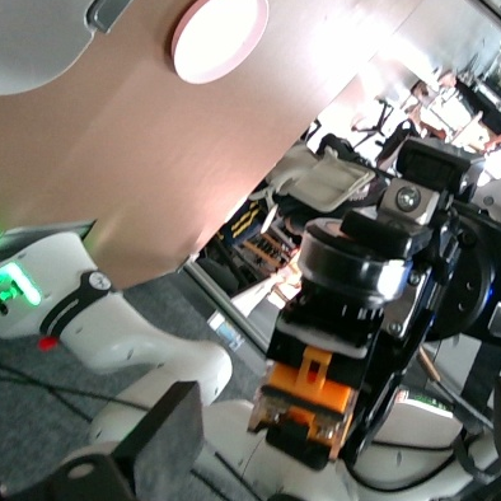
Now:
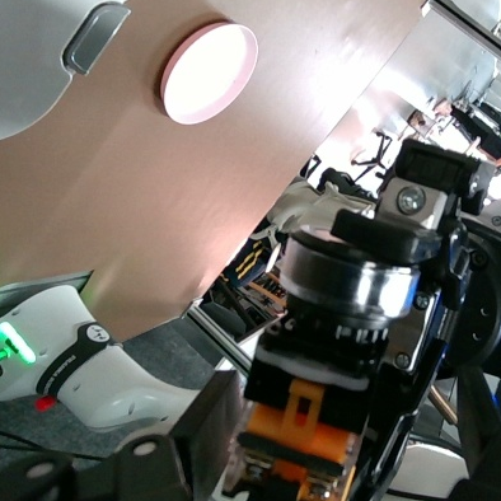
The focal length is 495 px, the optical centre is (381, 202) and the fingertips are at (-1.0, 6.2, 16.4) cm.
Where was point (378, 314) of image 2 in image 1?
[376, 297]
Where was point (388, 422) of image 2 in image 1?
[381, 379]
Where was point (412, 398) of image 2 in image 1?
[402, 359]
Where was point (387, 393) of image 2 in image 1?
[381, 354]
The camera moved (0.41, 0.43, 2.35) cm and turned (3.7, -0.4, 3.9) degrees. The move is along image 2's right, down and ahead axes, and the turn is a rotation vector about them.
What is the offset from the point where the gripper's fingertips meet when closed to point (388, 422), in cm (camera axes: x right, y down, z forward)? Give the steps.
In image 1: (381, 379)
Lens distortion: small, but the shift is too small to rely on once the turn is undone
Depth ≈ 17.5 cm
Right of the camera = (x − centre x) × depth ÷ focal length = (388 − 381) × 17.5 ÷ 495 = 0.2 cm
Down from the camera = (y − centre y) × depth ÷ focal length = (422 − 202) × 17.5 ÷ 495 = 7.8 cm
Offset = (right, down, depth) − fingertips = (0.2, 7.8, 17.5) − (-1.0, 6.2, 16.4) = (1.2, 1.6, 1.1) cm
Would closing now pinch that exact spot? maybe
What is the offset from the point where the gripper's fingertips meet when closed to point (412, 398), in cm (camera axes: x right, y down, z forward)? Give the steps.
In image 1: (402, 359)
Lens distortion: small, but the shift is too small to rely on once the turn is undone
Depth ≈ 18.5 cm
Right of the camera = (x − centre x) × depth ÷ focal length = (412 − 381) × 18.5 ÷ 495 = 1.2 cm
Down from the camera = (y − centre y) × depth ÷ focal length = (398 − 202) × 18.5 ÷ 495 = 7.3 cm
Offset = (right, down, depth) − fingertips = (1.2, 7.3, 18.5) − (-1.0, 6.2, 16.4) = (2.2, 1.1, 2.1) cm
Would closing now pinch that exact spot? no
